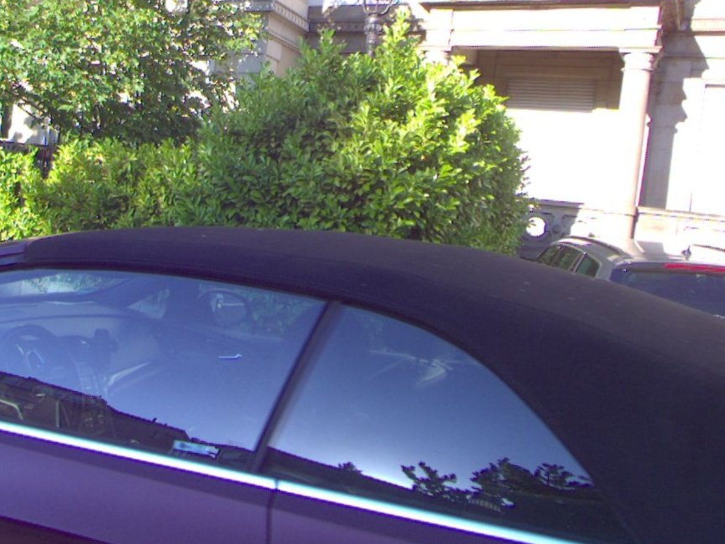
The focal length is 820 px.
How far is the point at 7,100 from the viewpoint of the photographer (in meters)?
8.11

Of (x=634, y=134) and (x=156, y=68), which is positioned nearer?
(x=156, y=68)

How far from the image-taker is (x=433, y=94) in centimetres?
685

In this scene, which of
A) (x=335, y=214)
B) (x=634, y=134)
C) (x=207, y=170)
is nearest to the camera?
(x=335, y=214)

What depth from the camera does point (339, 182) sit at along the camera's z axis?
21.4 ft

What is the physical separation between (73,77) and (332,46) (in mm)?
4752

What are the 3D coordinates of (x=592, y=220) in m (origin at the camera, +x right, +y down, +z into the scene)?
(3.00, -0.70, 11.92)

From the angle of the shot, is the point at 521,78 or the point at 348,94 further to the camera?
the point at 521,78

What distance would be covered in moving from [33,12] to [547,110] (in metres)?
8.02

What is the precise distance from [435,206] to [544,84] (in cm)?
766

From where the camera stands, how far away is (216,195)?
22.4 feet

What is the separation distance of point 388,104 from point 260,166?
3.81 ft

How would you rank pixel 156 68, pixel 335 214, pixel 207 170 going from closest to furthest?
pixel 335 214, pixel 207 170, pixel 156 68

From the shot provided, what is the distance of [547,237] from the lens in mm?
12101

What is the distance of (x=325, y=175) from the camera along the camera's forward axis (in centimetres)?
654

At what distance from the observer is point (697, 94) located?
42.3 ft

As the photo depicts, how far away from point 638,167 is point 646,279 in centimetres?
550

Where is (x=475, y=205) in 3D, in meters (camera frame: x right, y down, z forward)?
(1.02, -0.61, 8.07)

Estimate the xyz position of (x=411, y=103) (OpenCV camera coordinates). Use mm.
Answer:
(385, -1353, 7025)

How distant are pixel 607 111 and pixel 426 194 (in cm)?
739

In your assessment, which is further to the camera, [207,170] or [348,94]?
[207,170]

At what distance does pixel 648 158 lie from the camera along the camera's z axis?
513 inches

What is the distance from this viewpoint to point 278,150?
692 cm
